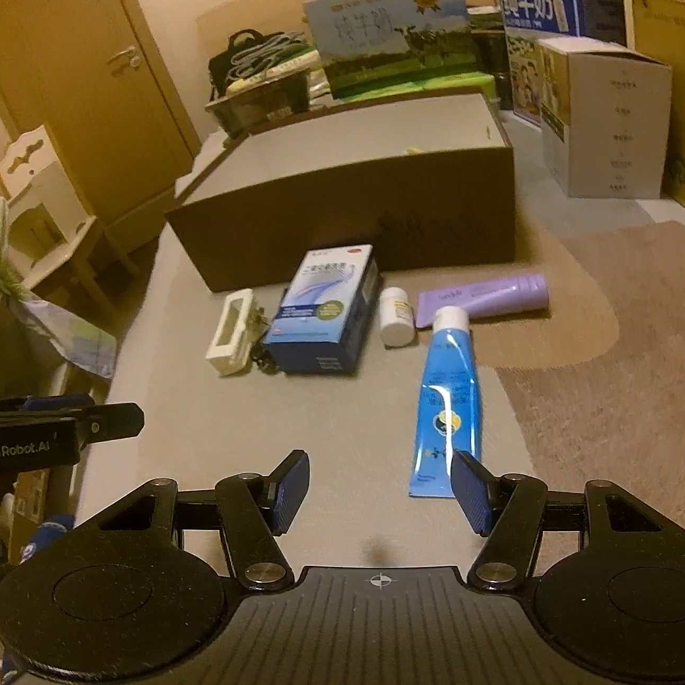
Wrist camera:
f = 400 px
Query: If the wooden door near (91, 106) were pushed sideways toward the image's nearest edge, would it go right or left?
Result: left
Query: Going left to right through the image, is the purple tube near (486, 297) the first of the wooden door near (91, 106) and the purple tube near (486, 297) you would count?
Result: no
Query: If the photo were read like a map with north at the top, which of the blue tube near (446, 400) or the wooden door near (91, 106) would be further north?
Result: the wooden door
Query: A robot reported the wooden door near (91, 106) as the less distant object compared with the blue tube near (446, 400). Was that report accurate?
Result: no
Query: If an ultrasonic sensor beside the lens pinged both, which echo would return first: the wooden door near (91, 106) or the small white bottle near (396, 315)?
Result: the small white bottle
